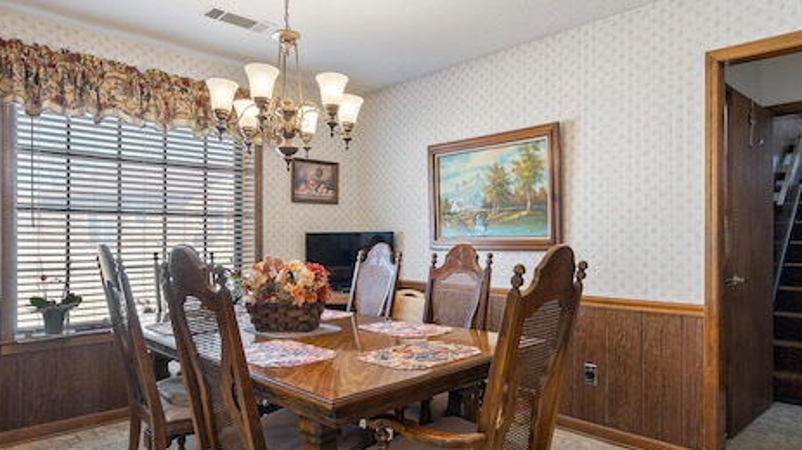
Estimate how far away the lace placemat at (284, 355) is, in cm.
205.3
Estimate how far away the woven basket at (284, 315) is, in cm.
243.9
